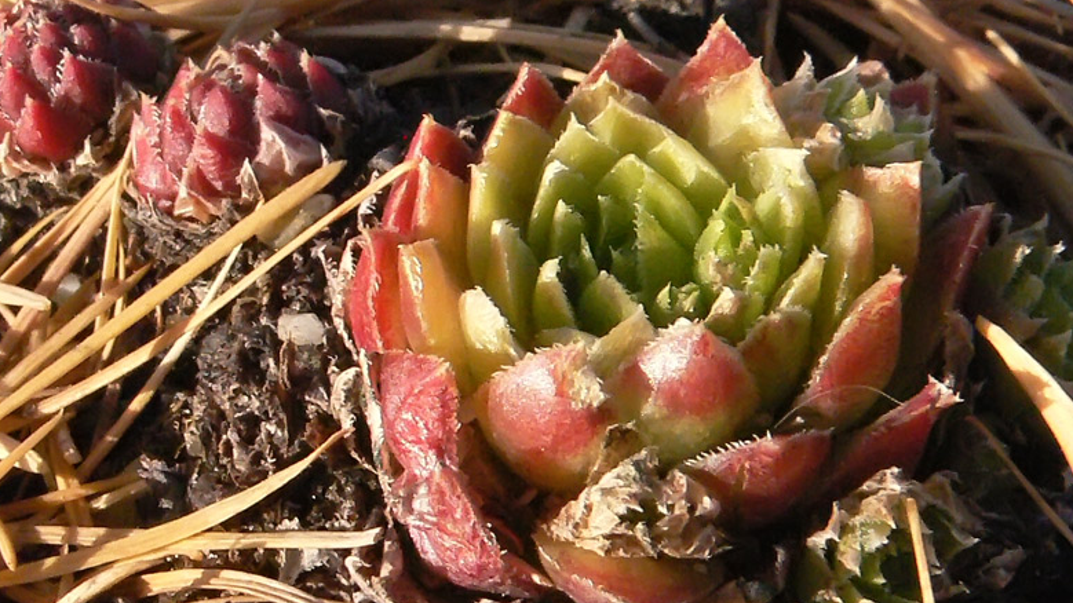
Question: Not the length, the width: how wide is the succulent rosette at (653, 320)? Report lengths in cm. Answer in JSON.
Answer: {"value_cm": 4.6}

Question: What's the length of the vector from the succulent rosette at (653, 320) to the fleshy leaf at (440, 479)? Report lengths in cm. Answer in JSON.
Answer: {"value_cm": 1.9}

